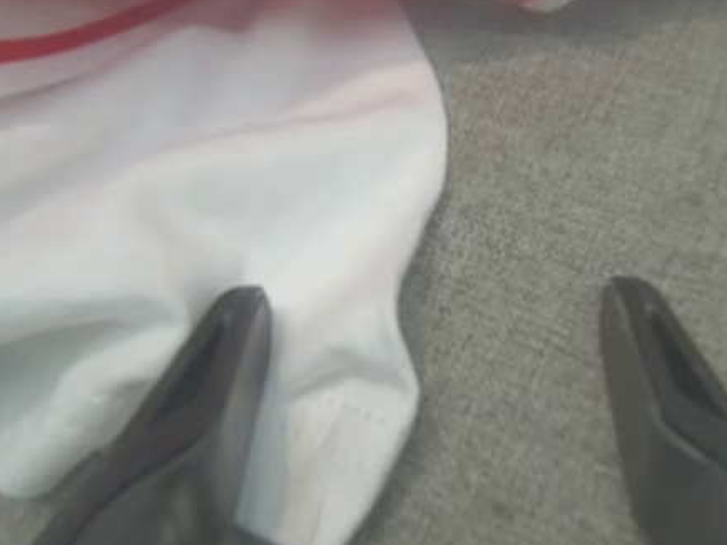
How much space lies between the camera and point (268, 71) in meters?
0.119

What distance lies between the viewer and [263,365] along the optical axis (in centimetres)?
9.4

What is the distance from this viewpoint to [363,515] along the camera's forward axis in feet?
0.300

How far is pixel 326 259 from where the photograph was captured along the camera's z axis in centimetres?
10.2

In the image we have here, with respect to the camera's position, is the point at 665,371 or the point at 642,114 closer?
the point at 665,371

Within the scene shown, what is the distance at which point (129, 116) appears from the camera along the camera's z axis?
113 mm

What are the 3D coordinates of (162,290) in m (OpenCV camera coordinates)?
(-0.023, 0.002, 0.097)

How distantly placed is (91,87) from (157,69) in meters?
0.010

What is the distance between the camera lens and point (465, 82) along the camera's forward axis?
117 millimetres

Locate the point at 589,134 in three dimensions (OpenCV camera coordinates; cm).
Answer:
(3.0, -1.8, 10.8)

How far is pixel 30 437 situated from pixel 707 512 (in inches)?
2.87

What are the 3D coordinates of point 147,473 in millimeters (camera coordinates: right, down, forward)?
(-19, 18, 77)

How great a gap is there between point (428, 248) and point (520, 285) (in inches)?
0.51

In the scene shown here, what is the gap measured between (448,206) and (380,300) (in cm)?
1.8

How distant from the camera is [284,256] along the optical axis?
0.339ft

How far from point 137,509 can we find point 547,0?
3.25 inches

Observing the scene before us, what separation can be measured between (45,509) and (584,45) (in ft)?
0.305

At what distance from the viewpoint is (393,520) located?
0.296 ft

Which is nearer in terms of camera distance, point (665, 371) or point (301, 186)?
point (665, 371)

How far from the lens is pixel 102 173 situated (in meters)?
0.107
